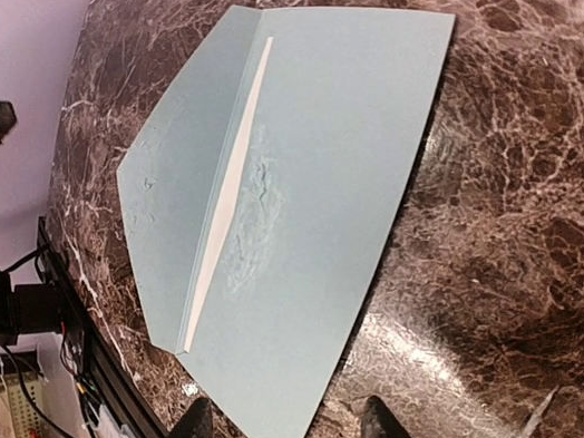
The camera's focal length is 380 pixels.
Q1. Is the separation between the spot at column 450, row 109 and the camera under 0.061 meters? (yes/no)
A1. No

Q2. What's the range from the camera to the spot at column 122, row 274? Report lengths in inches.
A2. Roughly 11.6 inches.

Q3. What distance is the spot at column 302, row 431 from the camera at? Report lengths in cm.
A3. Maybe 16.1 centimeters.

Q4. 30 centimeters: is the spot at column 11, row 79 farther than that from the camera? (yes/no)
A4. Yes

